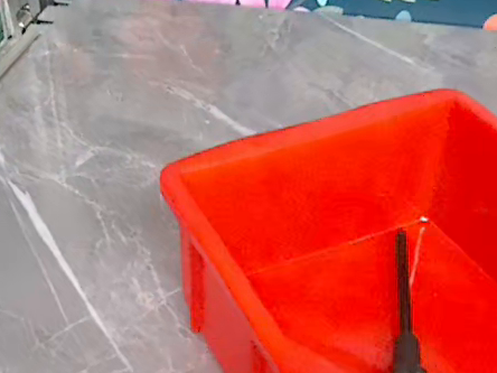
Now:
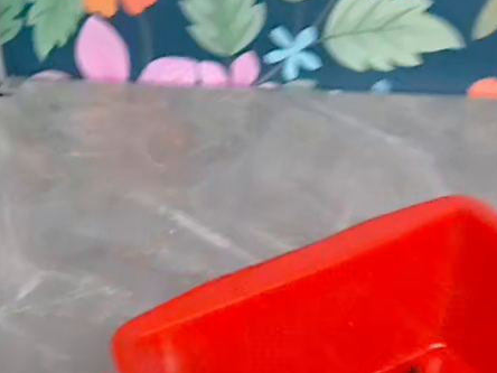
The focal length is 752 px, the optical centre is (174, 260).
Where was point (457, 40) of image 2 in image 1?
out of view
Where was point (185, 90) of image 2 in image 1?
[225, 8]
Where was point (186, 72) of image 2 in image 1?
out of view
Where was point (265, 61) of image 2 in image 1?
out of view
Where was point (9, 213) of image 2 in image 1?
[66, 101]
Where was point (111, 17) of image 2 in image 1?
out of view
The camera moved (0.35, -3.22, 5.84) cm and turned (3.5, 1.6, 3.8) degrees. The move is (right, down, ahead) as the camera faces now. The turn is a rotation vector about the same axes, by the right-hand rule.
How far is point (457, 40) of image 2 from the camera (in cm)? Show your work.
Match in image 1: out of view, so can't triangulate
Depth: about 43.4 cm
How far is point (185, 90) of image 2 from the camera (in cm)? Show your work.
Match in image 1: (225, 8)
Lens distortion: small, but non-square pixels can throw off triangulation
Depth: about 45.0 cm
